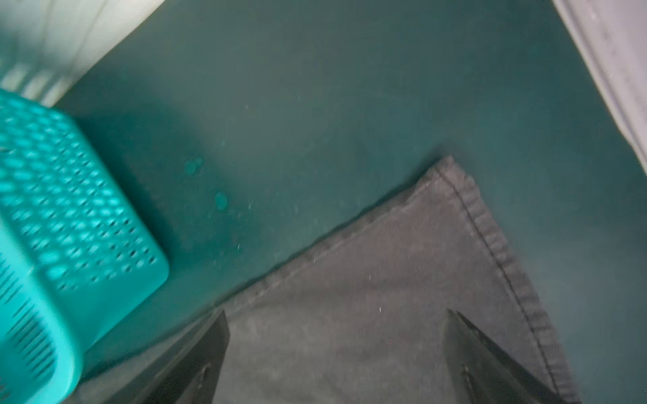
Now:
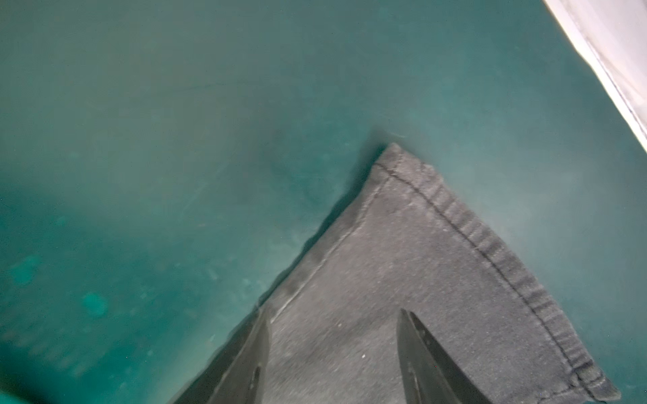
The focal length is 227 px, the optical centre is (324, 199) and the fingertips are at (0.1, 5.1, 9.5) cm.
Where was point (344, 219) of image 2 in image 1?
[397, 199]
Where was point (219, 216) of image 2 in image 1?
[314, 170]
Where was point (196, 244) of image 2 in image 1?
[293, 184]
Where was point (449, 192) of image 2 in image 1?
[482, 205]
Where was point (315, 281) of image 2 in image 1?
[363, 236]
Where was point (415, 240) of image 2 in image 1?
[446, 233]
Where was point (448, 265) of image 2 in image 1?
[467, 264]
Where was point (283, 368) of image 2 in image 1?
[320, 292]
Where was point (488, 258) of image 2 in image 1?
[502, 269]
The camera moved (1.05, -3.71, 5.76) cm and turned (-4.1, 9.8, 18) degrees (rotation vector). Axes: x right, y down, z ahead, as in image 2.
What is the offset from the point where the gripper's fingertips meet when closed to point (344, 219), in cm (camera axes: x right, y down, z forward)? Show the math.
In image 1: (397, 199)
Lens distortion: small
Without the rotation = (397, 199) rotated by (4.1, -9.8, -18) degrees = (351, 167)
Parallax in y = 167 − 219 = -52 px
Pixels from centre = 167 − 199 = -32 px
Depth = (focal length × move down − pixels from centre × move ahead) ÷ parallax = (227 × (-3.71) − (-32) × 5.76) ÷ (-52) = (-842.17 − (-184.32)) ÷ (-52) = -657.85 ÷ (-52) = 12.7 cm
Right of the camera = (x − centre x) × depth ÷ focal length = (344 − 324) × 12.7 ÷ 227 = 1.1 cm
Down from the camera = (y − centre y) × depth ÷ focal length = (219 − 199) × 12.7 ÷ 227 = 1.1 cm
From the fingertips = (right, down, depth) − fingertips = (1.1, 1.1, 12.7) − (0.1, 5.1, 9.5) = (1.0, -4.0, 3.2) cm
Between the fingers? no
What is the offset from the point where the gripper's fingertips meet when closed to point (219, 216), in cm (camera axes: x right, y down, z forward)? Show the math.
In image 1: (314, 170)
Lens distortion: small, but non-square pixels can throw off triangulation
Estimated depth ≈ 13.1 cm
Right of the camera = (x − centre x) × depth ÷ focal length = (219 − 324) × 13.1 ÷ 227 = -6.1 cm
Down from the camera = (y − centre y) × depth ÷ focal length = (216 − 199) × 13.1 ÷ 227 = 1.0 cm
From the fingertips = (right, down, depth) − fingertips = (-6.1, 1.0, 13.1) − (0.1, 5.1, 9.5) = (-6.2, -4.1, 3.6) cm
Between the fingers? no
